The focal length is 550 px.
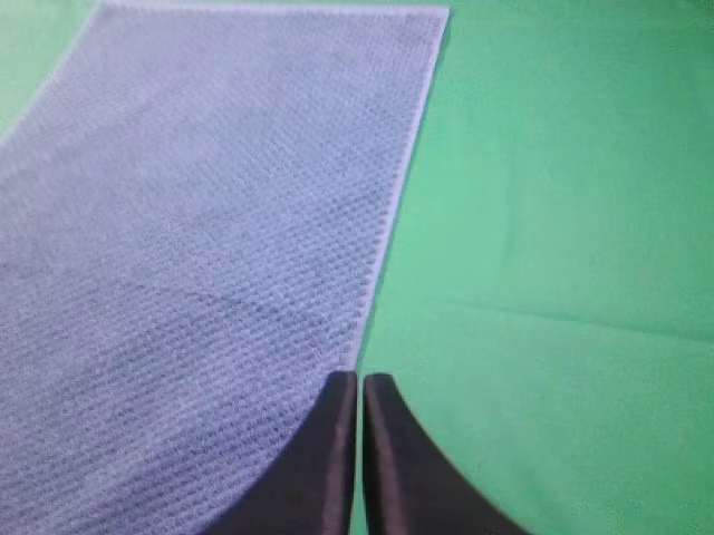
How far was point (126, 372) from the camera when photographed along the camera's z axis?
39.3cm

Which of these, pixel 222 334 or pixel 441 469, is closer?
pixel 441 469

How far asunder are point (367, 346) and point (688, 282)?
0.723ft

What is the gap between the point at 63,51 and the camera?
605 millimetres

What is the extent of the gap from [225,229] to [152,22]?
12.16 inches

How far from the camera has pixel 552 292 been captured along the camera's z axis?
1.257 feet

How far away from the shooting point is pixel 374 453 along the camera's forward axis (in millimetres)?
93

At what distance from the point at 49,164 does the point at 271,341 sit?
29.5 centimetres

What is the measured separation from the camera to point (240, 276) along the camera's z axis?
0.420 m

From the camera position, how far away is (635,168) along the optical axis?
42.6cm

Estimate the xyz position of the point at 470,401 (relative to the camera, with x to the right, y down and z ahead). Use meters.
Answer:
(0.073, 0.094, 0.353)

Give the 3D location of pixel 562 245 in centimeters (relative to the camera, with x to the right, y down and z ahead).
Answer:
(15.0, -0.6, 40.1)

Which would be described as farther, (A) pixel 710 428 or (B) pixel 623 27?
(B) pixel 623 27

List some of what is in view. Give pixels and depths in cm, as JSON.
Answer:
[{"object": "desk", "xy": [558, 224], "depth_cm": 41.0}]

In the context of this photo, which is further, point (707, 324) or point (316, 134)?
point (316, 134)

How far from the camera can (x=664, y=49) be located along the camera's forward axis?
487 millimetres

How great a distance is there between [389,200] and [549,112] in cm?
15.8

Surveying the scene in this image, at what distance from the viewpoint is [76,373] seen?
398 mm
